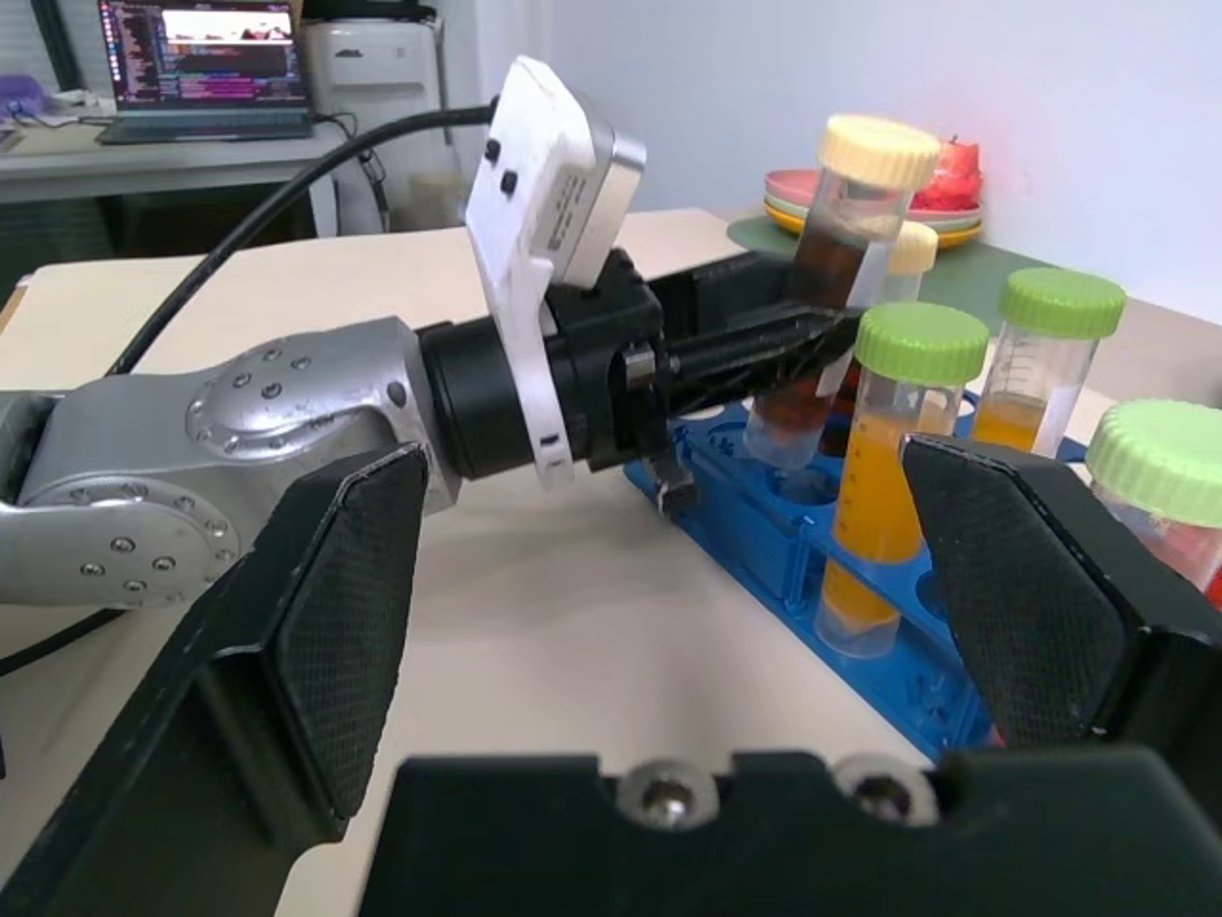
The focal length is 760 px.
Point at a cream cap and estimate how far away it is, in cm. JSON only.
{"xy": [871, 151], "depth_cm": 20.9}
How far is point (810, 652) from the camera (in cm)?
26.3
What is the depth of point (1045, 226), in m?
0.63
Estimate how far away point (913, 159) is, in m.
0.21
